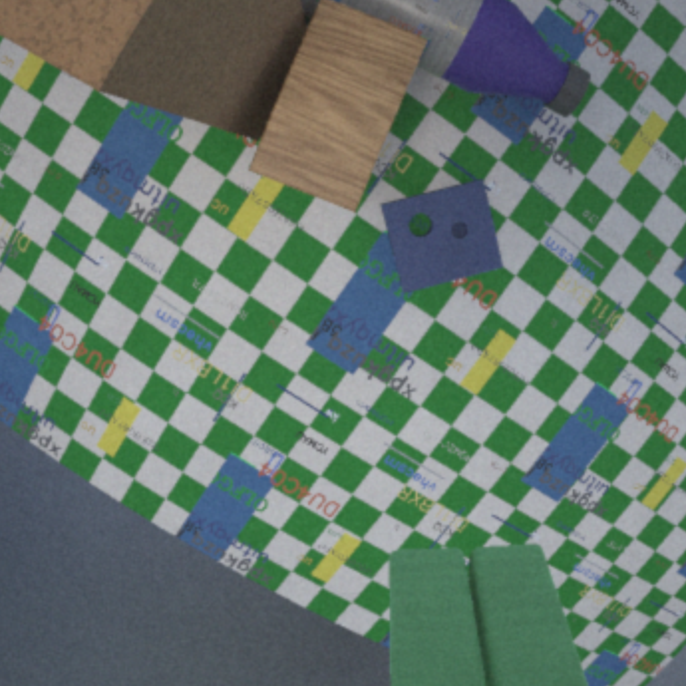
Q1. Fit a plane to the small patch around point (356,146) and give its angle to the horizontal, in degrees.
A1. approximately 0 deg

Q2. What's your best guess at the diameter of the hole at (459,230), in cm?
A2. approximately 1.0 centimeters

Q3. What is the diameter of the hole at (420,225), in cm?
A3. approximately 1.4 centimeters

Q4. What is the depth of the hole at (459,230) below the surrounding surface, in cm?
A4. approximately 0.5 centimeters

